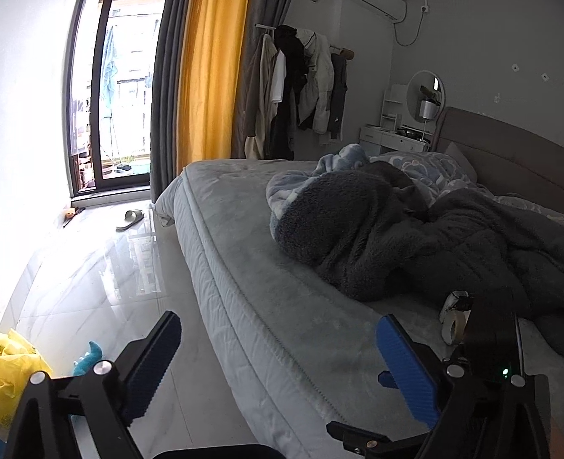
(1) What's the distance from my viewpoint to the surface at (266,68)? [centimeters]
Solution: 148 cm
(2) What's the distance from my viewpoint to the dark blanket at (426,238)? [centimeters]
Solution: 36 cm
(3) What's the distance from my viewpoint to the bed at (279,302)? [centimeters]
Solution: 37 cm
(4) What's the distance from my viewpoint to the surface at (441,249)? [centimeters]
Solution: 39 cm
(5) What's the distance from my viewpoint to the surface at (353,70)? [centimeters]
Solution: 209 cm
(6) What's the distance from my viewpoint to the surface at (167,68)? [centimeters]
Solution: 134 cm
